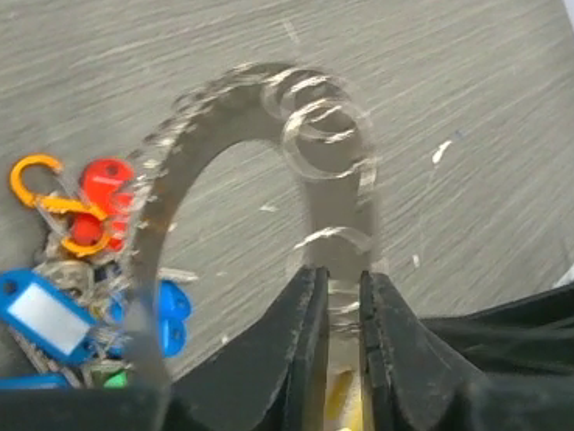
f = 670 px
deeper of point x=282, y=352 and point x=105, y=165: point x=105, y=165
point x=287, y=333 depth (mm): 102
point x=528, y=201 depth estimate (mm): 551
